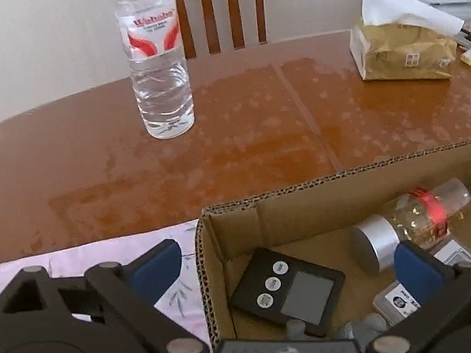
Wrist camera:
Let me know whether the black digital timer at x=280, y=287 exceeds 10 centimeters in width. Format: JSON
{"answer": false}
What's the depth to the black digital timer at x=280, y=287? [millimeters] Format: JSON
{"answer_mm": 225}
